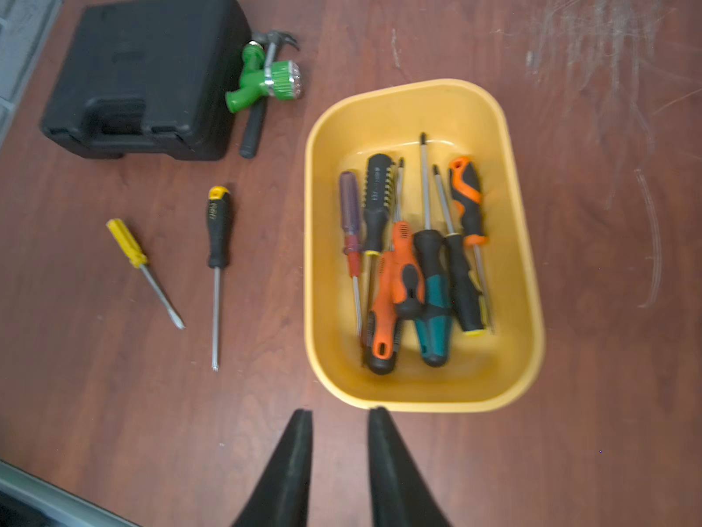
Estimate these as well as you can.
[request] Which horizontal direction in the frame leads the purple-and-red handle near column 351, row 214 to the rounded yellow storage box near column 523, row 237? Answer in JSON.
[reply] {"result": "right"}
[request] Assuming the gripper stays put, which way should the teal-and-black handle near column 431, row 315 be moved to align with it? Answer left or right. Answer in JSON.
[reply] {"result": "left"}
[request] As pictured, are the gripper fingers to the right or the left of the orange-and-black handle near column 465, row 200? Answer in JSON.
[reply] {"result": "left"}
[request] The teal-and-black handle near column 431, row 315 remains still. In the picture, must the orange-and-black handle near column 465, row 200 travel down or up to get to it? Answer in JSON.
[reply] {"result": "down"}
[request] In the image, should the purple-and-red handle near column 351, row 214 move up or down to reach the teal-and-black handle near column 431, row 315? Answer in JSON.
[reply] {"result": "down"}
